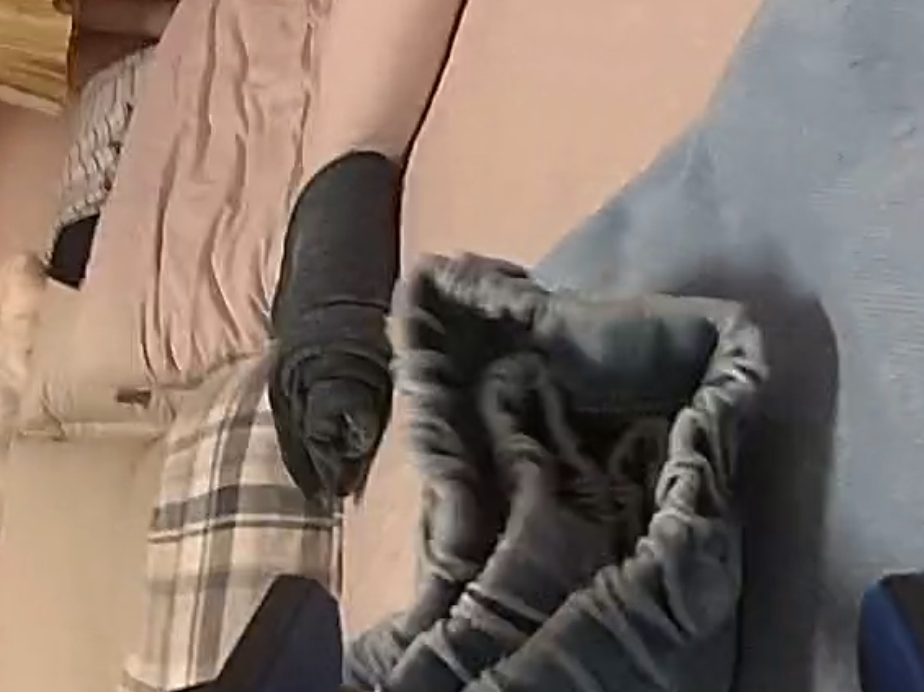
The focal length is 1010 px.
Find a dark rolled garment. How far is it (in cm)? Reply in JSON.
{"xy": [334, 319], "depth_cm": 70.4}
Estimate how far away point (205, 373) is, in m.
1.115
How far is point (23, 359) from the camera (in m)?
1.390
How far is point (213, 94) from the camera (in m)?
1.178
